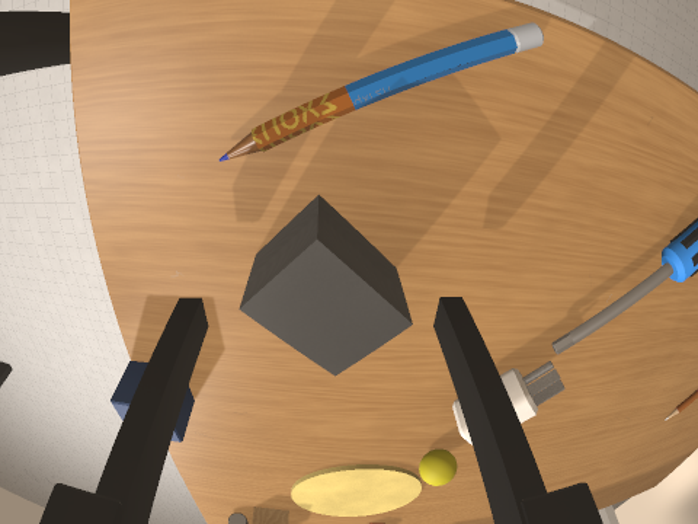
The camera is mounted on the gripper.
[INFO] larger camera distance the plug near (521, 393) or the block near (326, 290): the plug
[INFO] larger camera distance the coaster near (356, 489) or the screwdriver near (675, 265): the coaster
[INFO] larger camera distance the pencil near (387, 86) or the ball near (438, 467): the ball
